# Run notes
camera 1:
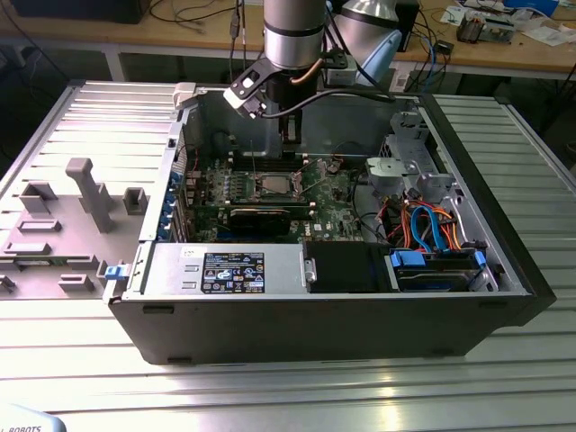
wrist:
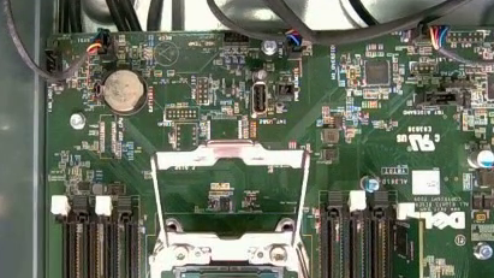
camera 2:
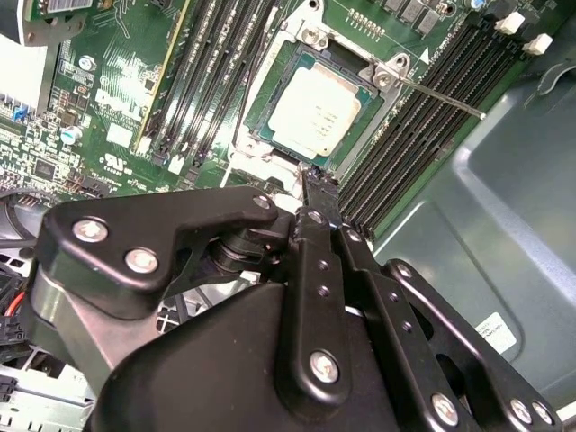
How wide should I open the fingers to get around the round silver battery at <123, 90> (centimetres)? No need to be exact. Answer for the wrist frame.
approx. 2 centimeters
